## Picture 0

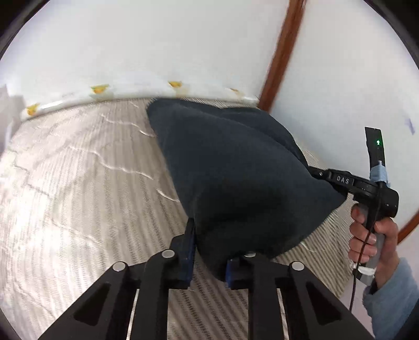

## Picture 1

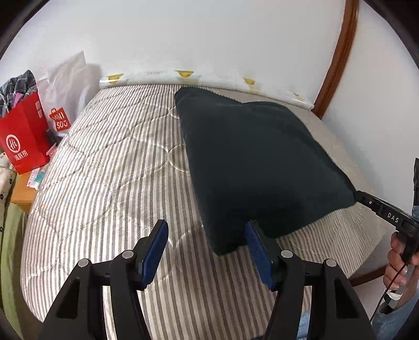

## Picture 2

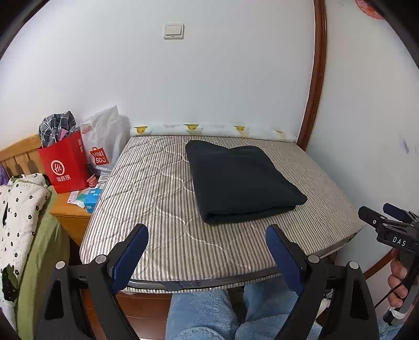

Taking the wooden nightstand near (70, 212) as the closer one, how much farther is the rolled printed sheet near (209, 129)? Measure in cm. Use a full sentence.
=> From the viewpoint, the rolled printed sheet near (209, 129) is farther than the wooden nightstand near (70, 212) by approximately 25.8 cm.
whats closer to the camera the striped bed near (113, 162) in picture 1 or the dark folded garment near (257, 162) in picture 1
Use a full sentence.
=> Out of the striped bed near (113, 162) in picture 1 and the dark folded garment near (257, 162) in picture 1, closest to the camera is the dark folded garment.
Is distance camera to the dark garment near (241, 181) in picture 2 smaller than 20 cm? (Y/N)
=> N
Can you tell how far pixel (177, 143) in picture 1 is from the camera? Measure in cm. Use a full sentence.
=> The distance between the lens and pixel (177, 143) in picture 1 is 26.9 cm.
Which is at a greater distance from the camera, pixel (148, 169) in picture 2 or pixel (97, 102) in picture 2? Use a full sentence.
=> Between pixel (97, 102) in picture 2 and pixel (148, 169) in picture 2, the one that lies farther from the camera is pixel (97, 102) in picture 2.
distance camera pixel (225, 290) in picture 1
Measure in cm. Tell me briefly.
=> The depth of pixel (225, 290) in picture 1 is 13.9 cm.
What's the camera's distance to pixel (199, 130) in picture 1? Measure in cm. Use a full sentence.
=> Seen from the camera, pixel (199, 130) in picture 1 lies at a depth of 20.8 cm.
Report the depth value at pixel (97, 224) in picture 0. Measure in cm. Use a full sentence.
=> Relative to the camera, pixel (97, 224) in picture 0 sits at a depth of 13.5 cm.
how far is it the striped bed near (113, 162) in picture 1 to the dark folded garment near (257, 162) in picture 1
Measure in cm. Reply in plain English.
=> Straight-line distance, the striped bed near (113, 162) in picture 1 to the dark folded garment near (257, 162) in picture 1: 20.6 cm.
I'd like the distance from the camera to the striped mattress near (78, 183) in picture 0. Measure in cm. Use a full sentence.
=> The camera sees the striped mattress near (78, 183) in picture 0 at a depth of 16.0 cm.
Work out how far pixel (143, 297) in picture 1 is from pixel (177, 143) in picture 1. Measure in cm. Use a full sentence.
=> distance from pixel (143, 297) in picture 1 to pixel (177, 143) in picture 1 is roughly 23.4 cm
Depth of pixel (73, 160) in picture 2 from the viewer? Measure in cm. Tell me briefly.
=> Pixel (73, 160) in picture 2 sits 51.2 cm from the camera.
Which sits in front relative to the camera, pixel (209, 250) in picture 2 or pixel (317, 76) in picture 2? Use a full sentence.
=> Looking at pixel (209, 250) in picture 2 and pixel (317, 76) in picture 2, what sits nearer the lens is pixel (209, 250) in picture 2.
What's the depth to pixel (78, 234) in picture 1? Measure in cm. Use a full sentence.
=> The z-distance from the camera to pixel (78, 234) in picture 1 is 14.0 cm.
